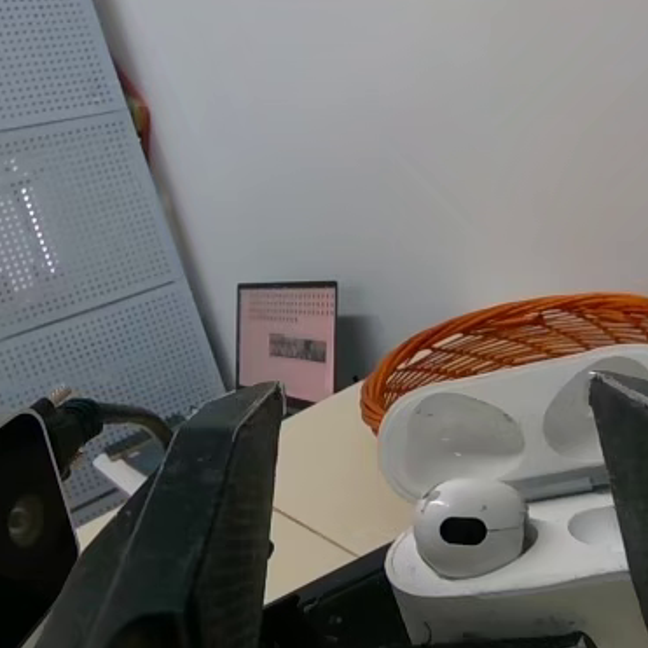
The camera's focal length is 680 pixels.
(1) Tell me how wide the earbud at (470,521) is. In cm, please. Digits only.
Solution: 1.8
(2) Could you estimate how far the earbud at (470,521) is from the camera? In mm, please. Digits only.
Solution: 104
